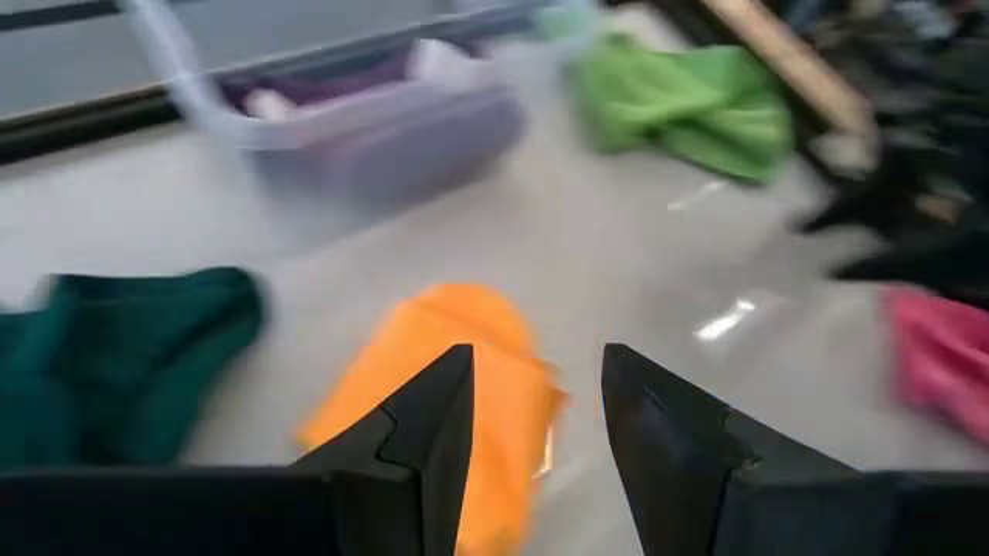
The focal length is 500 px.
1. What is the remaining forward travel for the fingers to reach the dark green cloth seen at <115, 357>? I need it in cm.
14.5 cm
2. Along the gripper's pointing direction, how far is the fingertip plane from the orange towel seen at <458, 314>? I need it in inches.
8.5 in
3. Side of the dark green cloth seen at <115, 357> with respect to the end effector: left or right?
left
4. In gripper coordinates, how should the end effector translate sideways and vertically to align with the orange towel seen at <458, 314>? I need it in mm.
left: 38 mm, down: 81 mm
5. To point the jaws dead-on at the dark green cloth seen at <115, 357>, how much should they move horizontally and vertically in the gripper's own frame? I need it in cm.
left: 22.2 cm, down: 7.7 cm
